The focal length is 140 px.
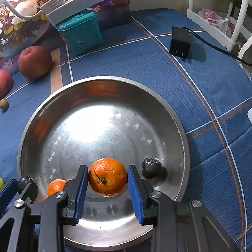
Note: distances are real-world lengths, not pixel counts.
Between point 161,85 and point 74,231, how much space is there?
0.815 ft

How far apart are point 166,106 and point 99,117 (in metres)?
0.097

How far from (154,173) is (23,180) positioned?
0.505 ft

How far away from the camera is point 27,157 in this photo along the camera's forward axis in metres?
0.162

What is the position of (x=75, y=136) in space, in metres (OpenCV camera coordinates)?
(-0.075, 0.015, 0.194)

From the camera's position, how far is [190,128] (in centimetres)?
18.5

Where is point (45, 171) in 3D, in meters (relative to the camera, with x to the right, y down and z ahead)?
(-0.121, 0.068, 0.174)

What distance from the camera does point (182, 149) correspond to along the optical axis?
5.85 inches

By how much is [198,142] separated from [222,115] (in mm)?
72

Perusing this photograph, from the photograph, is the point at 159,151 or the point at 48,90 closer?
the point at 159,151

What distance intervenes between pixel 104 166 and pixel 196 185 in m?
0.132

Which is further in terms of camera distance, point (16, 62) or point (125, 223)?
point (16, 62)

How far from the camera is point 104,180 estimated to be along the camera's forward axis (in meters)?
0.105

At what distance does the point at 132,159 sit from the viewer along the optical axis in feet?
0.582

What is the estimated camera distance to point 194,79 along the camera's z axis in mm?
215

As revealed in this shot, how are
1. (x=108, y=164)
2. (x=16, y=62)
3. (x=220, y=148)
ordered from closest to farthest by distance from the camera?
(x=108, y=164), (x=220, y=148), (x=16, y=62)

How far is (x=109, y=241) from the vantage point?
0.385ft

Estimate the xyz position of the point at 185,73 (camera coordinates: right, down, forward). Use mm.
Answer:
(109, -94, 221)

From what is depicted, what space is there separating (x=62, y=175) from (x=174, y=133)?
162 millimetres

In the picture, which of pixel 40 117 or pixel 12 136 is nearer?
pixel 40 117

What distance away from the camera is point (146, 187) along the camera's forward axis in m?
0.088

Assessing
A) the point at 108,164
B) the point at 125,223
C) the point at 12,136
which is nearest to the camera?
the point at 108,164

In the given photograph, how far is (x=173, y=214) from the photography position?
0.059 meters
